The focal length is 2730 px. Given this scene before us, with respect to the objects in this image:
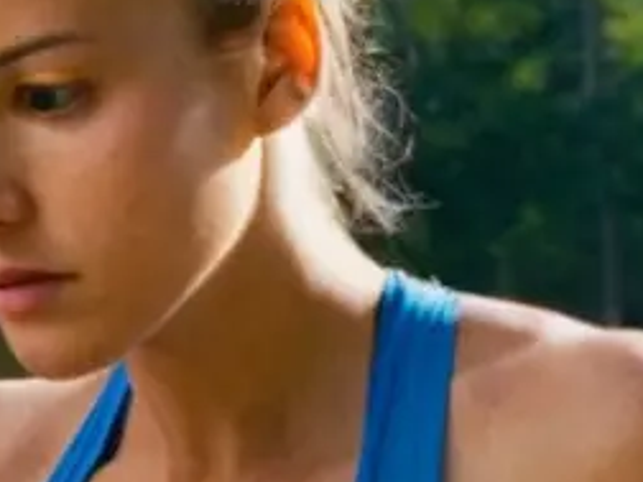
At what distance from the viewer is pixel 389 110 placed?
1490 mm

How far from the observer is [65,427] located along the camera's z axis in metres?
1.29

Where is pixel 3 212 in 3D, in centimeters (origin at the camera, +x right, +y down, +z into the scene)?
(-12, -1, 106)

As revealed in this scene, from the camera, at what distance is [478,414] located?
1.09 metres

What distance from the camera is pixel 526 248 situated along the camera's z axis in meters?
18.8

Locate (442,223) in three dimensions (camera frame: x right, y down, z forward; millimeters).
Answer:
(836, -123, 18827)

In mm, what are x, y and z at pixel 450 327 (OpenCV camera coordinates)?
(54, 36, 1143)

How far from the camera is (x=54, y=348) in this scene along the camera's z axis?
42.5 inches

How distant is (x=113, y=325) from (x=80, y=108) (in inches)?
3.5

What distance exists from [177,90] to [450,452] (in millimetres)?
181

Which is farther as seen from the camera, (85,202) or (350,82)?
(350,82)

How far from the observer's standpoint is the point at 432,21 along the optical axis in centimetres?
1720

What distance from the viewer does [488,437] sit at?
1.08 m

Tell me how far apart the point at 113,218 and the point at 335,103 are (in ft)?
0.70

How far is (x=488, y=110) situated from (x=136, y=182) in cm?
1786

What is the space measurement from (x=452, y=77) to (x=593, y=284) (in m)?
1.89

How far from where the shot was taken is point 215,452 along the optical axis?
1.19 metres

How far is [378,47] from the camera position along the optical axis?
1.38 m

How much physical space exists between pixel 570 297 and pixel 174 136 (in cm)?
1838
